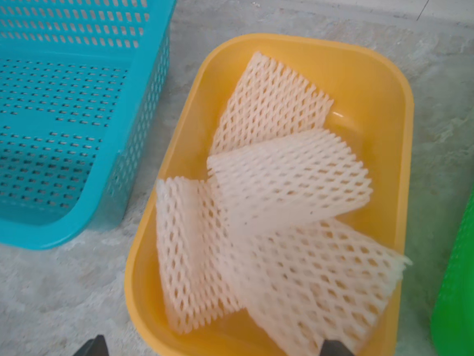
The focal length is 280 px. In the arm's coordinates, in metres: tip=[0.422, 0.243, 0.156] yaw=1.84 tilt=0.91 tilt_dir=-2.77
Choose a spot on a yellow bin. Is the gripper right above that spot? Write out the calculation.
Yellow bin: pixel (299, 41)
Going straight down, the gripper lands at: (234, 341)
Offset right in the picture: about 0.063 m
Offset up in the picture: about 0.214 m
Picture right, in the arm's axes = (cos(yaw), sin(yaw)) = (cos(1.84), sin(1.84)) = (-0.266, 0.964)
Picture up, in the arm's axes = (-sin(yaw), cos(yaw)) = (-0.964, -0.266)
Move = offset right * picture right + offset up * picture up = 0.063 * (-0.266, 0.964) + 0.214 * (-0.964, -0.266) = (-0.223, 0.004) m
Target = tip + move = (0.422, 0.243) + (-0.223, 0.004) = (0.199, 0.247) m
Length of the move = sqrt((-0.223)^2 + 0.004^2) = 0.223 m
Lined up (within 0.02 m)? 0.223 >= 0.02, so no
